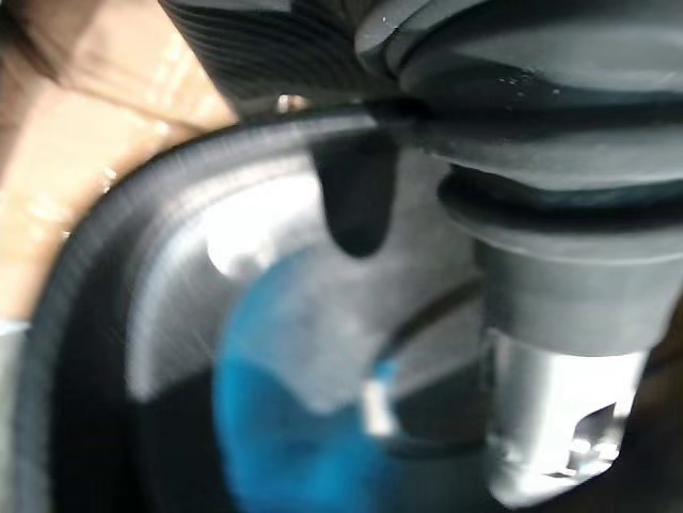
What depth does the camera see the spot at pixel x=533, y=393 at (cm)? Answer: About 8.9 cm
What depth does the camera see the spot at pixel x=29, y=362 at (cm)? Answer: About 7.3 cm
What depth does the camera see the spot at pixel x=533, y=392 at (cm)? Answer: About 8.9 cm
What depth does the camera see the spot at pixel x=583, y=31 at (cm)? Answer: About 6.3 cm
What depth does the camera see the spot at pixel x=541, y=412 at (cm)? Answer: About 9.0 cm
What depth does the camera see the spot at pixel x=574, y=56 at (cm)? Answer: About 6.8 cm
